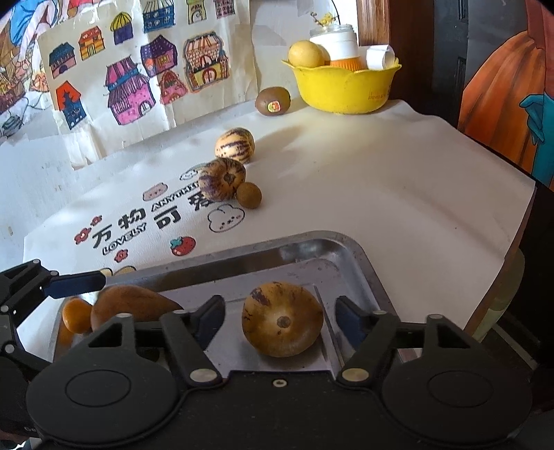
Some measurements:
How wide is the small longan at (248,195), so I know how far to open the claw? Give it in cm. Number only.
2.8
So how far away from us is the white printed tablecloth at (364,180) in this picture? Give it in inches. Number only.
11.2
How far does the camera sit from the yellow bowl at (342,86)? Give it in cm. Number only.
34.9
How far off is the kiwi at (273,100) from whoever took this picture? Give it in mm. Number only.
415
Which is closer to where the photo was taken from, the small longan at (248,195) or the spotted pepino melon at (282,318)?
spotted pepino melon
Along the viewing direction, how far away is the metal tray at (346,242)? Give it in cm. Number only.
21.0
